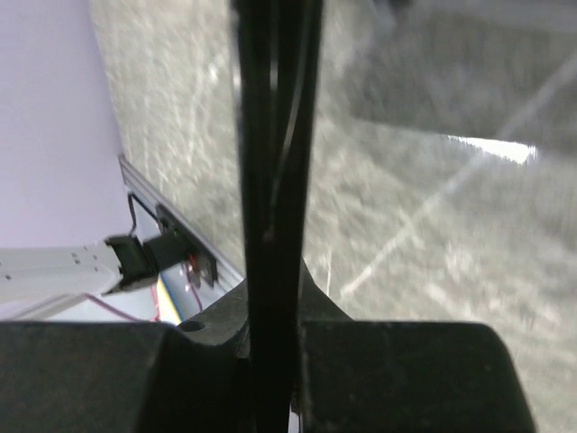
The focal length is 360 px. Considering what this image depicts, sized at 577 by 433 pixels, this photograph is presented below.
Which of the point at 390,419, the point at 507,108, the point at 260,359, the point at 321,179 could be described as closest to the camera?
the point at 390,419

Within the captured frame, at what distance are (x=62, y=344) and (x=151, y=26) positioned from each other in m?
0.507

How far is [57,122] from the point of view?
66.4 centimetres

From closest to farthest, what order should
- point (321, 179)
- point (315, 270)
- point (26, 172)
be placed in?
point (321, 179), point (315, 270), point (26, 172)

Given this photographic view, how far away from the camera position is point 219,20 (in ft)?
1.093

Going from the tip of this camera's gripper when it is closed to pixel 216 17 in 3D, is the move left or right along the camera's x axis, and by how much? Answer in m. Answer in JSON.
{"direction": "left", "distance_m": 0.070}

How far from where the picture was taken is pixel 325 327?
0.034 meters

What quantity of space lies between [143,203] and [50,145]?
201 millimetres

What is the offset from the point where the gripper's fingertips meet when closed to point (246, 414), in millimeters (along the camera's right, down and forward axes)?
(-4, 21, -79)

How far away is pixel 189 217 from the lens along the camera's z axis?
0.584 meters

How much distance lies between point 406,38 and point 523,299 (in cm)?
16.9

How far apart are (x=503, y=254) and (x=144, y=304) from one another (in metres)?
0.962

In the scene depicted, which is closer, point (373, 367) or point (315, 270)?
point (373, 367)

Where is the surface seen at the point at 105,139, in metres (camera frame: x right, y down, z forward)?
(-0.399, -0.158, 0.738)

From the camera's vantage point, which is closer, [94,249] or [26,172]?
[94,249]

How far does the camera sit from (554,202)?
0.178 meters

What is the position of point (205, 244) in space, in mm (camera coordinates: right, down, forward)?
(-147, 47, 573)

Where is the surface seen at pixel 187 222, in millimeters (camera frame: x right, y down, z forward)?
(-183, 13, 601)

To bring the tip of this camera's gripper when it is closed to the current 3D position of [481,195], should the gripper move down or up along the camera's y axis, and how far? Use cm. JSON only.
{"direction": "up", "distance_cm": 3.0}

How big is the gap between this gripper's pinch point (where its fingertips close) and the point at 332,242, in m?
0.179

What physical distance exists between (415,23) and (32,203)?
0.788 metres

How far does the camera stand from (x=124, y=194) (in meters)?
0.830

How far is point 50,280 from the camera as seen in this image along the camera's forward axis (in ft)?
1.385

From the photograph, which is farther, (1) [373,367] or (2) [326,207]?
(2) [326,207]

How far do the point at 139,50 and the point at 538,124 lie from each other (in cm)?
50.9

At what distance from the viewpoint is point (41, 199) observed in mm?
714

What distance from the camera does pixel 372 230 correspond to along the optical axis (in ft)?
0.921
